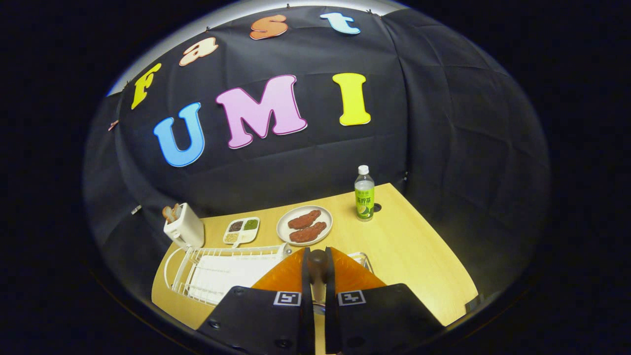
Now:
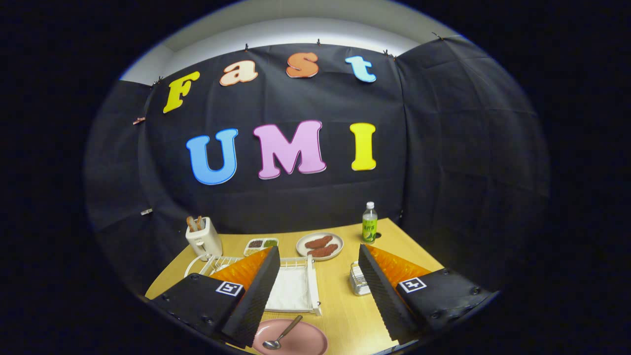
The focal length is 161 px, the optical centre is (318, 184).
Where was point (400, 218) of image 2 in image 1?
[404, 181]
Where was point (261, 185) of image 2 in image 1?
[233, 155]
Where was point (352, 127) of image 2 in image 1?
[335, 77]
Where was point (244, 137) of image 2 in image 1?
[207, 109]
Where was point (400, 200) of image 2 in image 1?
[403, 160]
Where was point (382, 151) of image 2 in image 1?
[377, 103]
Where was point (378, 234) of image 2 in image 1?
[378, 206]
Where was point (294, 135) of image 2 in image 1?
[263, 94]
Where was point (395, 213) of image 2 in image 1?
[398, 175]
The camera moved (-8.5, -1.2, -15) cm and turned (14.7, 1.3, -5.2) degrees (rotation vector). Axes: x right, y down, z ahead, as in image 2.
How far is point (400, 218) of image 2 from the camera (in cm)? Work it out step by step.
In image 1: (404, 181)
Lens distortion: too large to triangulate
Depth by eye ~ 103.8 cm
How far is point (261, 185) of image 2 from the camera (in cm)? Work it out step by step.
In image 1: (233, 155)
Lens distortion: too large to triangulate
Depth by eye ~ 77.9 cm
